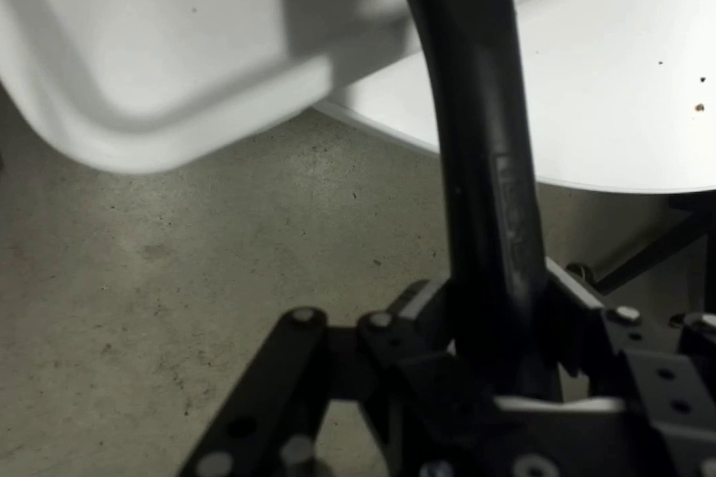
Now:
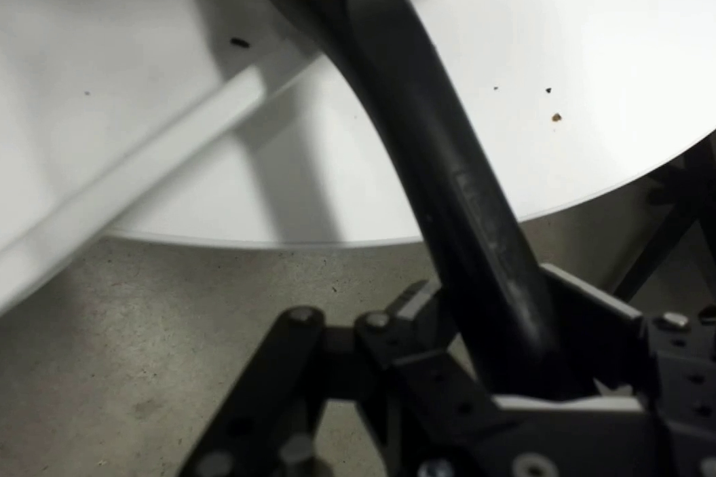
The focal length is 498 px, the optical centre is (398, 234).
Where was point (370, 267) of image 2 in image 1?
[393, 185]
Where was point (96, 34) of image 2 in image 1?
out of view
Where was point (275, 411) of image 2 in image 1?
on the gripper
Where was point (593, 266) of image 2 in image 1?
[595, 247]
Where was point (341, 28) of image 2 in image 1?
moved
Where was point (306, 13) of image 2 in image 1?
moved
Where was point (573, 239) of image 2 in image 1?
[586, 216]
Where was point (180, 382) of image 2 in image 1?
[191, 237]
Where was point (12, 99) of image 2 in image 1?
out of view
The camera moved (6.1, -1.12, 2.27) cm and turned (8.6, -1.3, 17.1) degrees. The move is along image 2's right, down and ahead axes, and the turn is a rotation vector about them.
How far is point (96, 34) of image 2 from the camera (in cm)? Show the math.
In image 1: out of view, so can't triangulate
Depth ≈ 17.7 cm
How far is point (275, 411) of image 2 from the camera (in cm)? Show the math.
In image 1: it moves with the camera, so can't triangulate
Depth ≈ 9.0 cm
